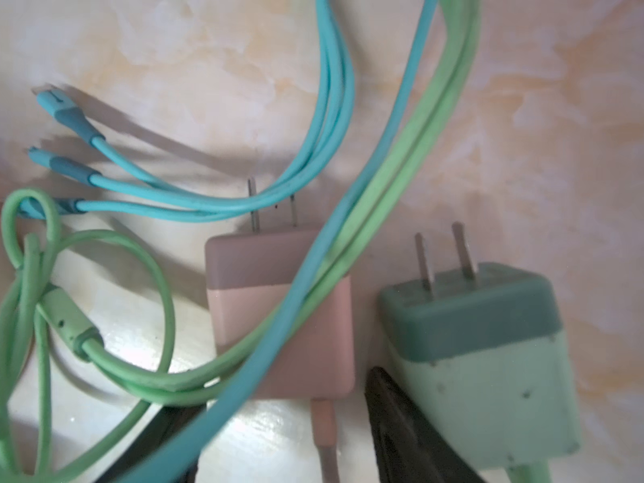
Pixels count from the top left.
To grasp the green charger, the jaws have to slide right.
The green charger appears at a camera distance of 7.0 centimeters.
